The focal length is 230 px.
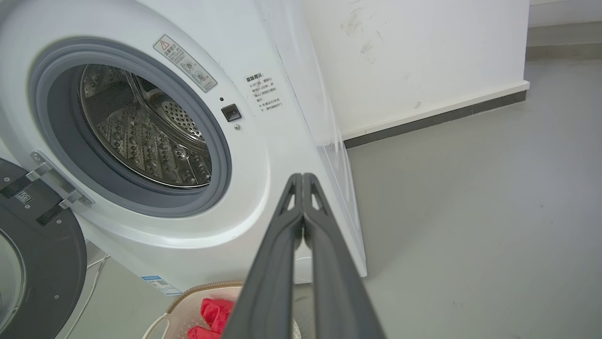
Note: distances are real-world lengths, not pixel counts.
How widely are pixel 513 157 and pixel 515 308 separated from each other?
0.451m

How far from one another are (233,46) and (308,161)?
17.9 cm

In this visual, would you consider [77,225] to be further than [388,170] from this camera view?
No

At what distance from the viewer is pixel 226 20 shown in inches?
9.73

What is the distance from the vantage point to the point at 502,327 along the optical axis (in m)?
0.388

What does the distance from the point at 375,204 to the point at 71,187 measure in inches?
30.16

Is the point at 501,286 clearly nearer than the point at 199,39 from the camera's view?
No

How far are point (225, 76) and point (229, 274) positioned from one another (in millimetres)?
484

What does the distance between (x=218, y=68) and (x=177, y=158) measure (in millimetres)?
571

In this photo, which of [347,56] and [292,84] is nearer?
[292,84]

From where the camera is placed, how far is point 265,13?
253mm

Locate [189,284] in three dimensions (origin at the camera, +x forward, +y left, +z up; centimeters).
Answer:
(63.5, 30.7, -32.9)

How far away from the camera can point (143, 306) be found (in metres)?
0.756

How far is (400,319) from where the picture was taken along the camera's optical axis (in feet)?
1.523

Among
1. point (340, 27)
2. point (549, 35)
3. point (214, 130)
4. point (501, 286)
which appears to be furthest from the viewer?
point (549, 35)

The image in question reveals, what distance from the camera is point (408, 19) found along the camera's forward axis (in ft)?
2.407

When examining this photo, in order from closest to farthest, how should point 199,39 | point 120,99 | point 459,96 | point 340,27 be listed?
point 199,39
point 120,99
point 340,27
point 459,96

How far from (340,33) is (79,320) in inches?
55.44

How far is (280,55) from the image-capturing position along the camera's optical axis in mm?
269

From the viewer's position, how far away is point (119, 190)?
0.480 metres

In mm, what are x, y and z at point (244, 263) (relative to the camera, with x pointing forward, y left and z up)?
(536, 129, -225)

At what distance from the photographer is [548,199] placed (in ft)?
1.729

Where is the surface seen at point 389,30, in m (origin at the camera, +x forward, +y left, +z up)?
(0.757, -0.298, 0.451)
